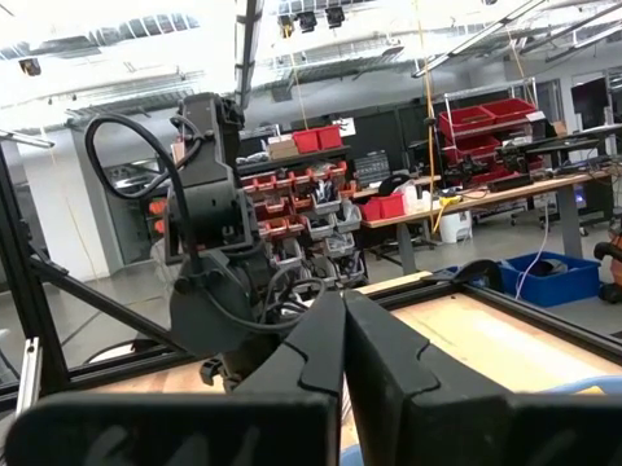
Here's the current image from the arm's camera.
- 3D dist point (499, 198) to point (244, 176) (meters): 1.37
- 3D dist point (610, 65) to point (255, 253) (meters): 6.08
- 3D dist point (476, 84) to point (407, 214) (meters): 3.44
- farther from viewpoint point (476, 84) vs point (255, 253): point (476, 84)
